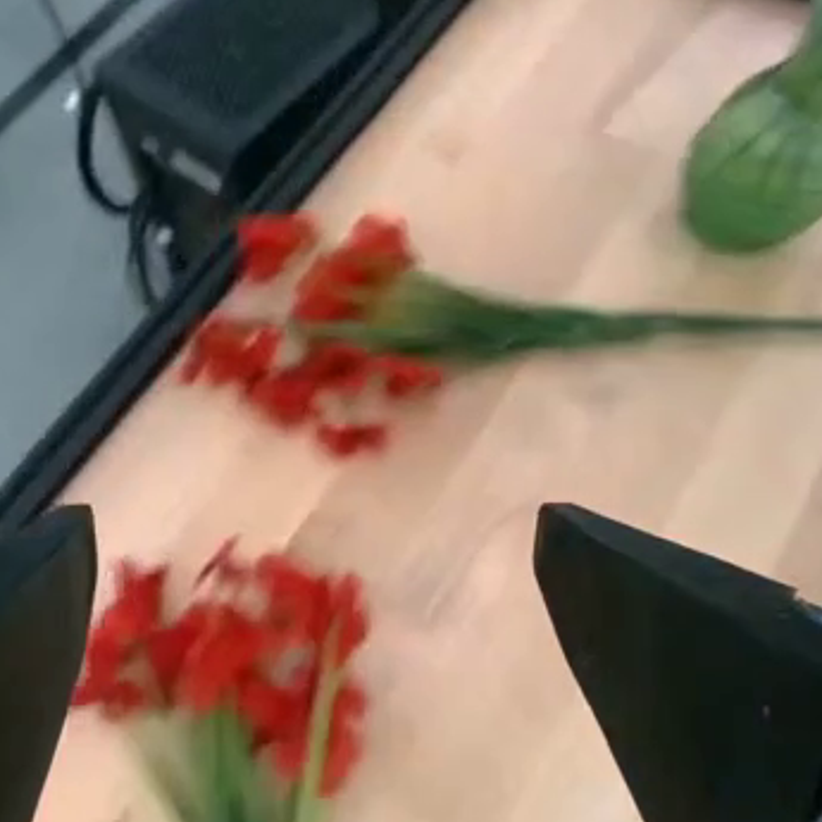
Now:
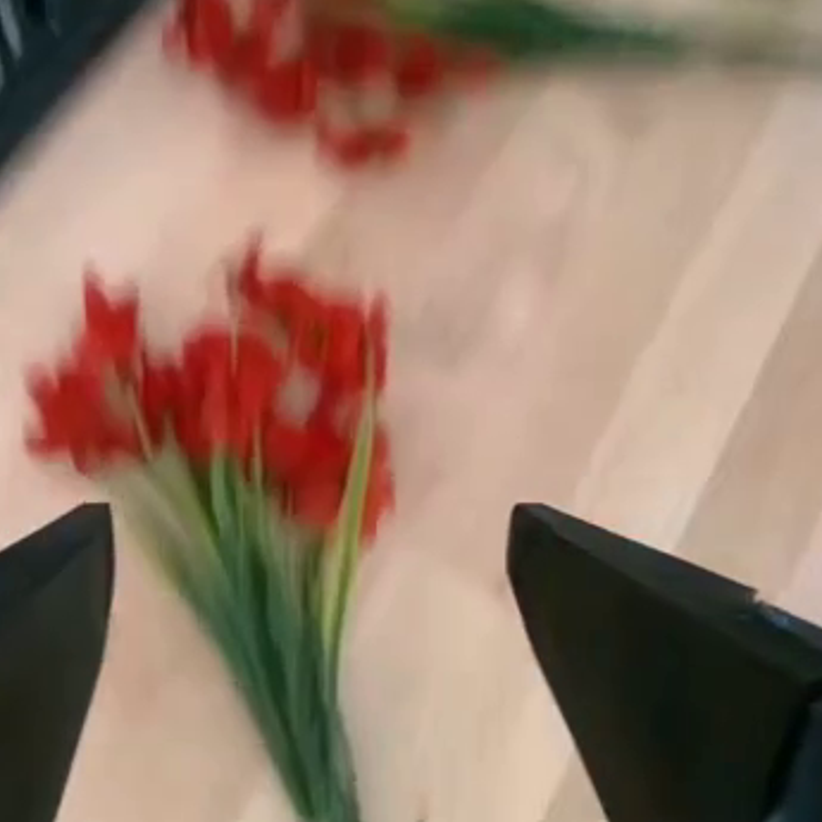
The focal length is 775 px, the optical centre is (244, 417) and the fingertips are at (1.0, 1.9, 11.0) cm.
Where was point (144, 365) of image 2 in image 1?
[161, 632]
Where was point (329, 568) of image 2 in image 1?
[297, 815]
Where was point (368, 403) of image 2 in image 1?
[337, 667]
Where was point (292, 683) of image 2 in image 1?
out of view
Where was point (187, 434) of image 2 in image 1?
[187, 689]
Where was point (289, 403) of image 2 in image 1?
[266, 668]
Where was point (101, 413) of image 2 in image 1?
[123, 670]
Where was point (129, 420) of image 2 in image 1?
[146, 676]
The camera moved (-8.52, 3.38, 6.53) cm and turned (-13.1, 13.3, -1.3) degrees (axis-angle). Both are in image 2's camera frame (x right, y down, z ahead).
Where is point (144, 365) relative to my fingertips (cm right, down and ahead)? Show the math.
In image 1: (161, 632)
Lens distortion: small
Corrected for the turn = (161, 632) rotated by (13.1, -13.3, 1.3) degrees = (-26, 451)
Parallax in x = -26 - 144 = -170 px
Pixels from centre = -26 - 244 = -270 px
Depth = (focal length · move right - pixels from centre · move ahead) / parallax = (775 · (-8.52) - (-270) · 6.53) / (-170) = (-6603 - (-1763.1)) / (-170) = -4839.9 / (-170) = 28.5 cm
Right of the camera = (x - centre x) · depth / focal length = (144 - 244) · 28.5 / 775 = -3.7 cm
Down from the camera = (y - centre y) · depth / focal length = (365 - 417) · 28.5 / 775 = -1.9 cm
Offset = (right, down, depth) - fingertips = (-3.7, -1.9, 28.5) - (1.0, 1.9, 11.0) = (-4.7, -3.8, 17.5) cm
If I closed now, would that point be between the fingertips? no
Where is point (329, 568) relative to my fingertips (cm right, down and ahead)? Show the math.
In image 1: (297, 815)
Lens distortion: small
Corrected for the turn = (297, 815) rotated by (13.1, -13.3, 1.3) degrees = (112, 613)
Parallax in x = 112 - 329 = -217 px
Pixels from centre = 112 - 244 = -132 px
Depth = (focal length · move right - pixels from centre · move ahead) / parallax = (775 · (-8.52) - (-132) · 6.53) / (-217) = (-6603 - (-861.96)) / (-217) = -5741.04 / (-217) = 26.5 cm
Right of the camera = (x - centre x) · depth / focal length = (329 - 244) · 26.5 / 775 = 2.9 cm
Down from the camera = (y - centre y) · depth / focal length = (568 - 417) · 26.5 / 775 = 5.2 cm
Offset = (right, down, depth) - fingertips = (2.9, 5.2, 26.5) - (1.0, 1.9, 11.0) = (1.9, 3.3, 15.5) cm
If I closed now, would that point be between the fingertips? no
